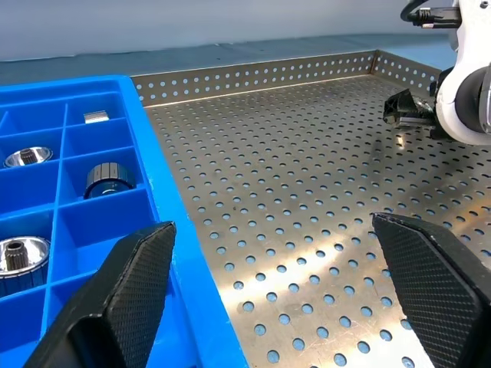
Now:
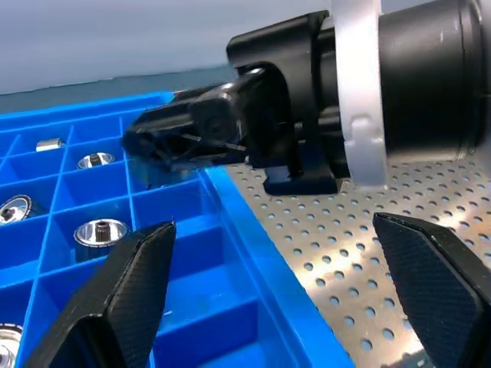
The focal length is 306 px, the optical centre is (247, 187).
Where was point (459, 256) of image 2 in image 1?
on the gripper
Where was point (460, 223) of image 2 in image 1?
hidden
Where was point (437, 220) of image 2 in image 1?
hidden
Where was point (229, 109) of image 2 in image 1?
moved
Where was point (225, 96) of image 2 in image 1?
moved
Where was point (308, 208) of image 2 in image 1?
[276, 216]
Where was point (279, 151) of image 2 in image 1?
moved
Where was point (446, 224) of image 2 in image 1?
hidden
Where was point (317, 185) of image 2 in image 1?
moved
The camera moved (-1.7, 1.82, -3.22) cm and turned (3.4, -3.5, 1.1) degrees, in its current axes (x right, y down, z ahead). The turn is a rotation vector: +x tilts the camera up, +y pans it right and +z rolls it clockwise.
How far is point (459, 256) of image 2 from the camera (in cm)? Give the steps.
Same point in image 1: it moves with the camera, so can't triangulate
Depth by eye ~ 6.9 cm
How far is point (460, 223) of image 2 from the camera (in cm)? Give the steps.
Same point in image 1: hidden, so can't triangulate
Depth by eye ~ 27.0 cm
